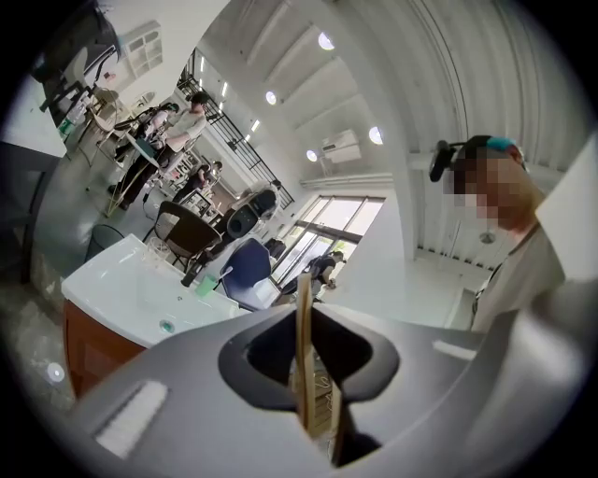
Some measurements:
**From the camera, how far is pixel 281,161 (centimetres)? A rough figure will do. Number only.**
582

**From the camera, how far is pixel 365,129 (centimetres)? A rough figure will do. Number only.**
360

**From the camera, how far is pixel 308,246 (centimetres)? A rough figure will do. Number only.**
474

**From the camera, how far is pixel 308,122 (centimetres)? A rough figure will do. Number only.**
451

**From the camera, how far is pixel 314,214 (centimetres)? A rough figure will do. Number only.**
567

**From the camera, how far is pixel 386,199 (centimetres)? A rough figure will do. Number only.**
369

